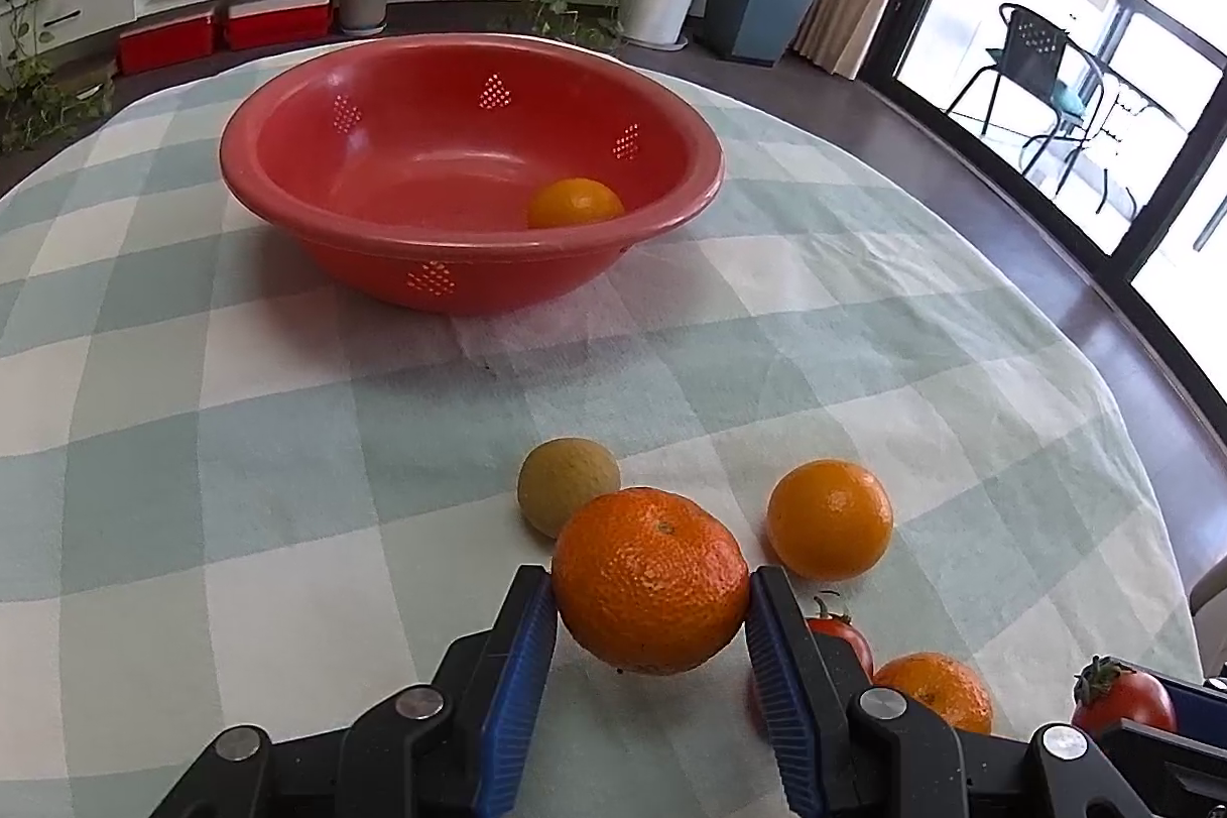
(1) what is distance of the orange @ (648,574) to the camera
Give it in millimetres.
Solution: 107 millimetres.
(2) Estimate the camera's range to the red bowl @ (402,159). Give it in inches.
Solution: 10.6 inches.
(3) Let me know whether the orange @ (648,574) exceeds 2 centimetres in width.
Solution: Yes.
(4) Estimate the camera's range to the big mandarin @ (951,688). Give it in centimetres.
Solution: 13.5 centimetres.
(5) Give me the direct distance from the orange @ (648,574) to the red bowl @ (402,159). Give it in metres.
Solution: 0.255 metres.
